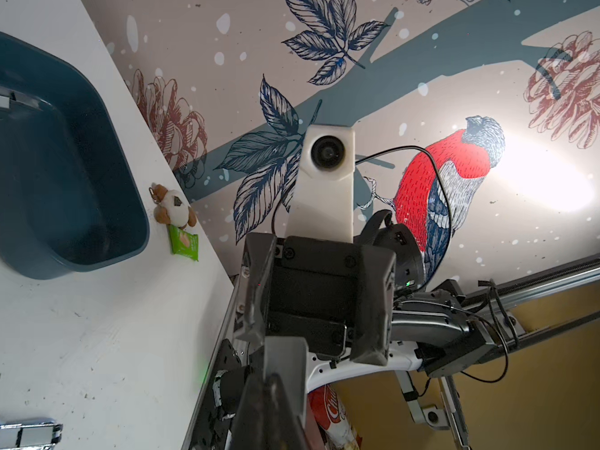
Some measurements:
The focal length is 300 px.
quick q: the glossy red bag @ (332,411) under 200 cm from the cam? yes
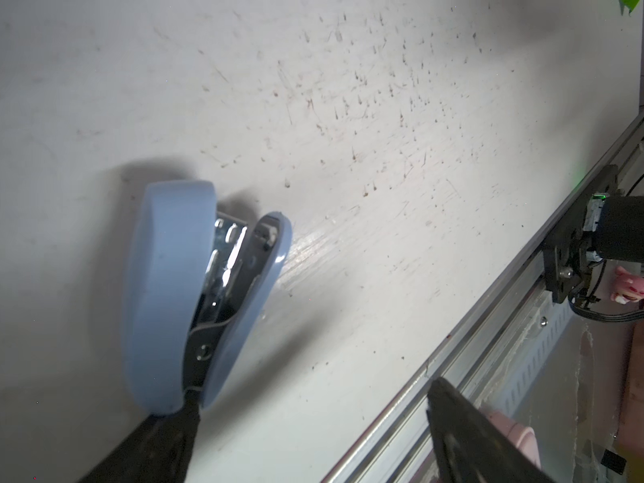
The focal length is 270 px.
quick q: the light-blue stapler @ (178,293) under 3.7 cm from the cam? no
